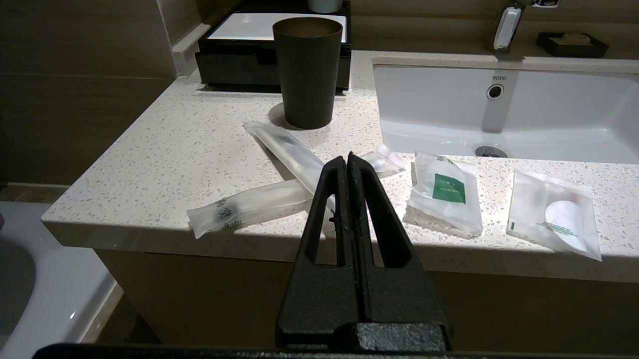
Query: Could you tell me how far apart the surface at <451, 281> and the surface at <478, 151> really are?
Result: I'd say 38.4 centimeters.
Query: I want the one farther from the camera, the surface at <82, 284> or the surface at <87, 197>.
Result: The farther one is the surface at <82, 284>.
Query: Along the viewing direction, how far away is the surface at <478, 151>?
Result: The camera is 60.8 centimeters from the surface at <478, 151>.
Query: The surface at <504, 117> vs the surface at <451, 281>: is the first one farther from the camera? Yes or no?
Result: Yes.
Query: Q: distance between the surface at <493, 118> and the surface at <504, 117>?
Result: About 2.1 centimeters, straight-line.
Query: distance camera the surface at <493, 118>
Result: The depth is 63.4 centimeters.
